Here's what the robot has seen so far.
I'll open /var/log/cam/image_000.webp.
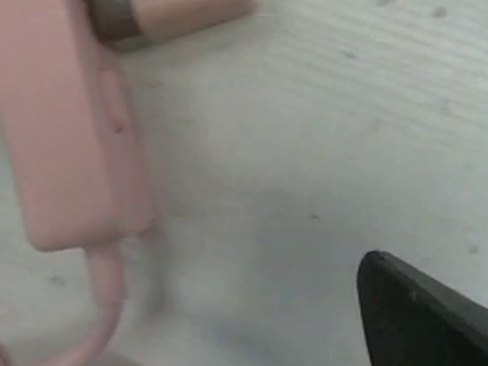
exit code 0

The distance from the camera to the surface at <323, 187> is 21.2 cm.
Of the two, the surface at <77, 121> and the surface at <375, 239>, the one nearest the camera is the surface at <77, 121>.
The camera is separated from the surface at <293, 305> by 21.6 cm.
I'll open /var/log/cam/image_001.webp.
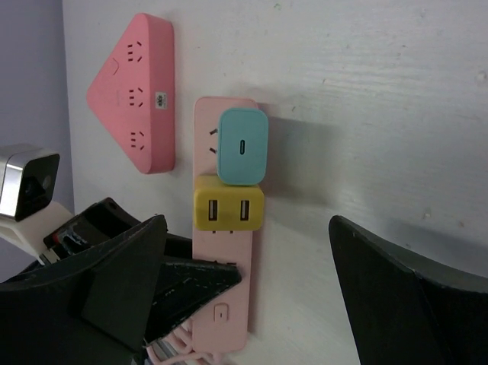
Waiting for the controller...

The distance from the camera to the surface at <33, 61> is 54.9 cm.
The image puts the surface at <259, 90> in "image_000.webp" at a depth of 21.3 cm.
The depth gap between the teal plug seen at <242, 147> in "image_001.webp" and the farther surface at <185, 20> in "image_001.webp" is 11.0 cm.
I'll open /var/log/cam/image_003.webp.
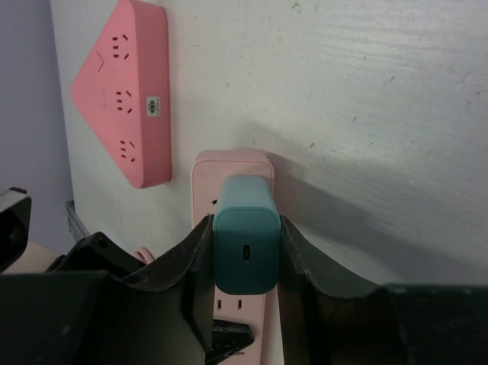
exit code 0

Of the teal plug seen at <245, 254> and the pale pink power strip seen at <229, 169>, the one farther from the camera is the pale pink power strip.
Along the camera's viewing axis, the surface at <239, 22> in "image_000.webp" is 21.3 cm out.
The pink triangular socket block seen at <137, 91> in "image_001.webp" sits 28.8 cm from the camera.
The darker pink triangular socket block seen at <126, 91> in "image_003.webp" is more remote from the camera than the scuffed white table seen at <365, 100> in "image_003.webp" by 11.0 cm.
